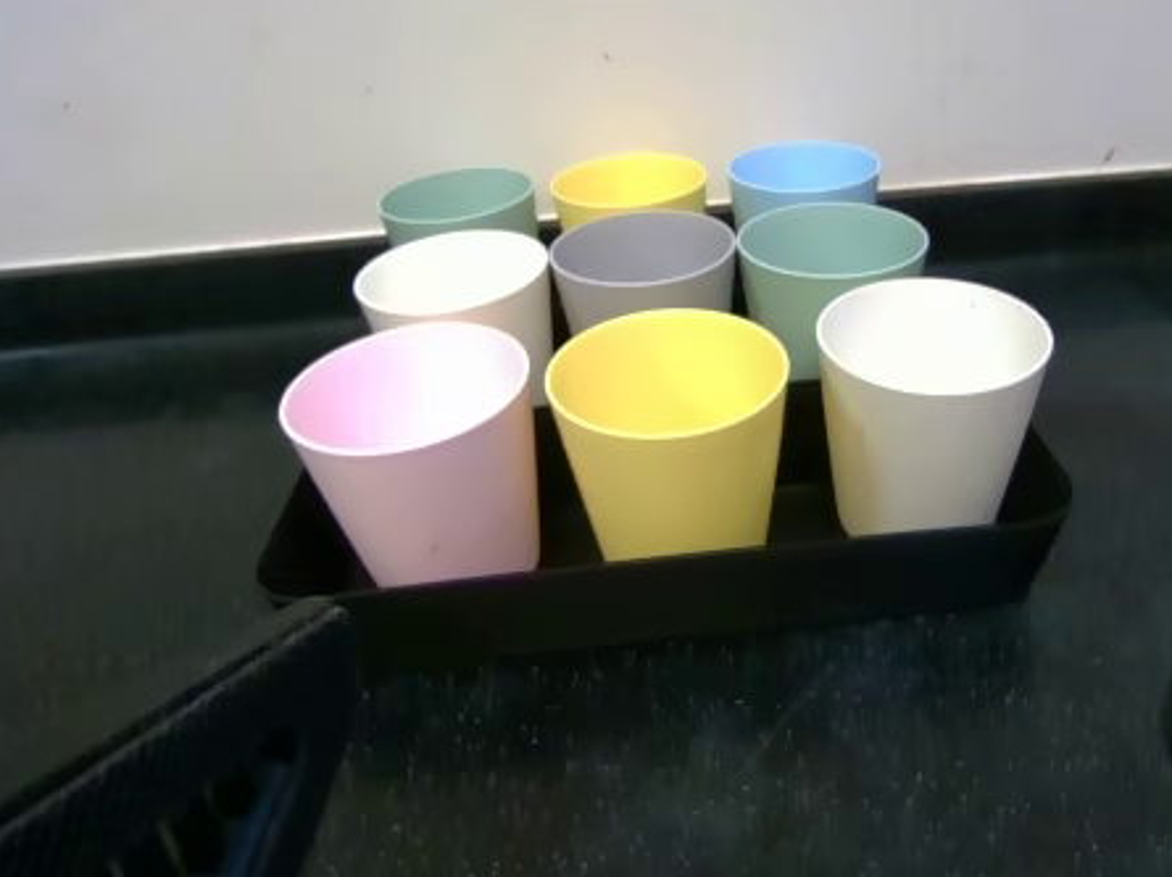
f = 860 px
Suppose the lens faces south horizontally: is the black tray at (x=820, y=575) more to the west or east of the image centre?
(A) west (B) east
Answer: (A)
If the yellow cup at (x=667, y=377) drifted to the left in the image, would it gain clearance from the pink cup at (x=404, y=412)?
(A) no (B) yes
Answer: (A)
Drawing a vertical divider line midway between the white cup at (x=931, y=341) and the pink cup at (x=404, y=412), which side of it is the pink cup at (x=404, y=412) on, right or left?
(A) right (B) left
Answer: (B)
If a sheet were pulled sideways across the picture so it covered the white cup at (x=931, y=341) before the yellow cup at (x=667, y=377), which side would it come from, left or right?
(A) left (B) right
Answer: (B)
